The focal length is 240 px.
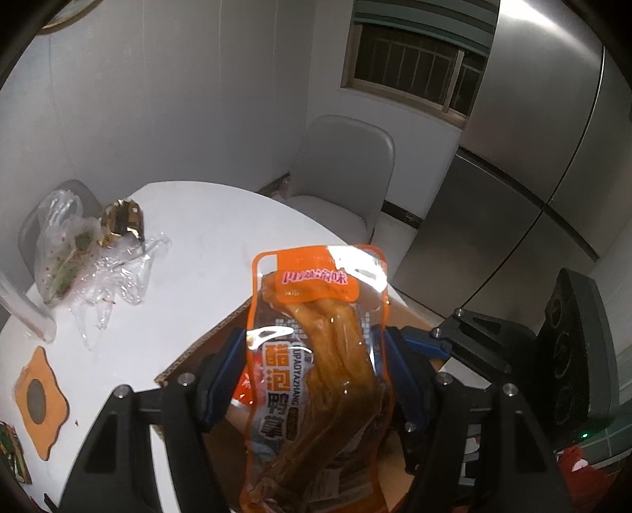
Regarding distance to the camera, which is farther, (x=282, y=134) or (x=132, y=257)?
(x=282, y=134)

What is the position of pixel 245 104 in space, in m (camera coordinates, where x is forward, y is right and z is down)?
(1.162, -0.404, -0.885)

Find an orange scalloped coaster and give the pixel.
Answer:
(39, 399)

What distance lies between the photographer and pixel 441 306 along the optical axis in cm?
120.7

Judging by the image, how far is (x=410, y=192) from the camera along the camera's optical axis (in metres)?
1.725

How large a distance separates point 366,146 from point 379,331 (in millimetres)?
878

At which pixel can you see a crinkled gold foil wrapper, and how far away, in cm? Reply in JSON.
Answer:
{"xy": [120, 219], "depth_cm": 37.6}

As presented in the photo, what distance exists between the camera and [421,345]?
0.141 meters

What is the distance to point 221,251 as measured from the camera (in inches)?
16.64

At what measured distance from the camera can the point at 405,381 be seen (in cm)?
8.0

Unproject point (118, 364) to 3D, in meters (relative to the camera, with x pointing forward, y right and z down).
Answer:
(0.254, -0.309, 0.163)

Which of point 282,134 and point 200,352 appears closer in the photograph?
point 200,352

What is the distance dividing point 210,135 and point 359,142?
2.611ft

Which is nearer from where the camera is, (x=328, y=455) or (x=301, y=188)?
(x=328, y=455)

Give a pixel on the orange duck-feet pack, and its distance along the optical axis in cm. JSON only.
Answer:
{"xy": [312, 355], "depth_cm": 10.6}

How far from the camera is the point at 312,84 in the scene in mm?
1474

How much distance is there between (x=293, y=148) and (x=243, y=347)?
1953mm

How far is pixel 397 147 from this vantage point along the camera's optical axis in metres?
1.538

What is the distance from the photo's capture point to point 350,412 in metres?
0.089

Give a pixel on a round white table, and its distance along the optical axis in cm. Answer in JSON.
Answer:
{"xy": [221, 233], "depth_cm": 45.4}

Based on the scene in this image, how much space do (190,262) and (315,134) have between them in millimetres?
765
